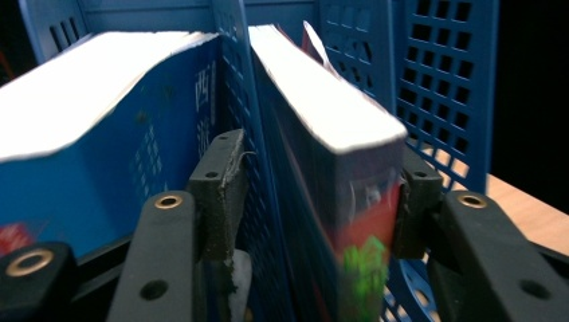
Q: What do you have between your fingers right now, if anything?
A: A book with a dark cover.
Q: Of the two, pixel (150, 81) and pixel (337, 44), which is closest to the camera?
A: pixel (150, 81)
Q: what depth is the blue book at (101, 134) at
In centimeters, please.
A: 6.3
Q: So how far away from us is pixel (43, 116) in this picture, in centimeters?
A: 6.4
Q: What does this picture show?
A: A close view from my gripper shows its two dark fingers around a book in a blue perforated plastic holder, with another thick blue book to the left.
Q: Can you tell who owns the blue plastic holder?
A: No, I can't tell from the photo.
